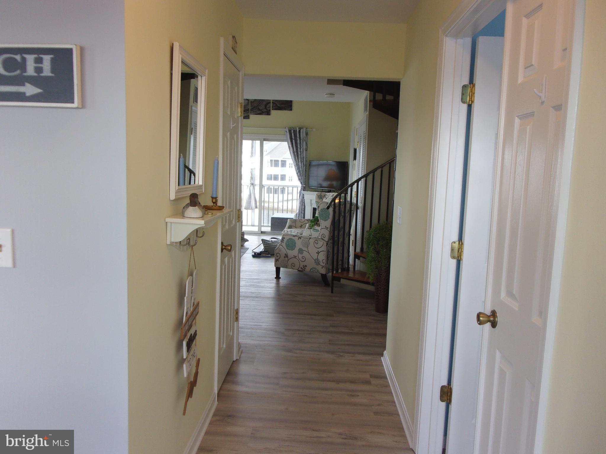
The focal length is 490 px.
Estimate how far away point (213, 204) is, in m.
2.27
